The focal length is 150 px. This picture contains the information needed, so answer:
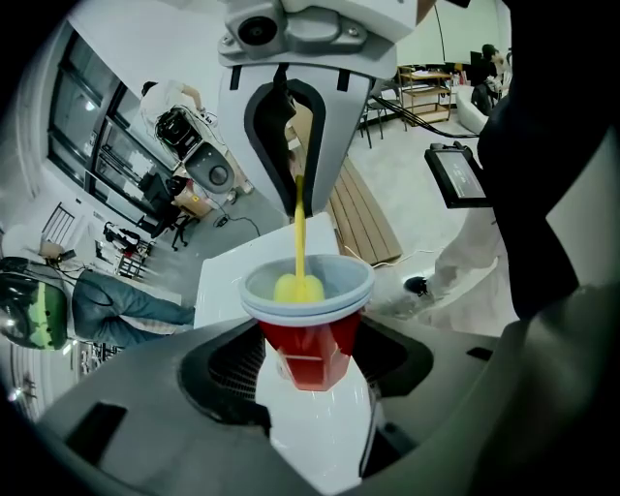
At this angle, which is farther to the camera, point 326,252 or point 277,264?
point 326,252

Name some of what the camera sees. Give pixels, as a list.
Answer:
- red cup [310, 341]
- slim yellow brush [298, 287]

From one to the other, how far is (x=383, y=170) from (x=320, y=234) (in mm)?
1466

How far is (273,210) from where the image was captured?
1222 mm

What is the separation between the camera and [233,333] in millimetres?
57

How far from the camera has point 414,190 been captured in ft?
3.579

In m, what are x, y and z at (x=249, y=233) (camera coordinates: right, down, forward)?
(-0.503, -0.101, 1.211)

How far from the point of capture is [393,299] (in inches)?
31.93

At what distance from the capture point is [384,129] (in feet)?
5.404

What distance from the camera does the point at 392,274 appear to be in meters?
0.880

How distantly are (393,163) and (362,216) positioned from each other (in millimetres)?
867

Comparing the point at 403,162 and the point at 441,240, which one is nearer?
the point at 441,240

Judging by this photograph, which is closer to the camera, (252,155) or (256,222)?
(252,155)

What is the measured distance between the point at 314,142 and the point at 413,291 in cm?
100.0

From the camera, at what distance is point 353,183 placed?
1255 mm

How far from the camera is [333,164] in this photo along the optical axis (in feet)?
0.292

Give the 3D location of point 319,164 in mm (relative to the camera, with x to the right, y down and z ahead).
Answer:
(7, -54, 89)

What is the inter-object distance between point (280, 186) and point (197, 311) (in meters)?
0.432
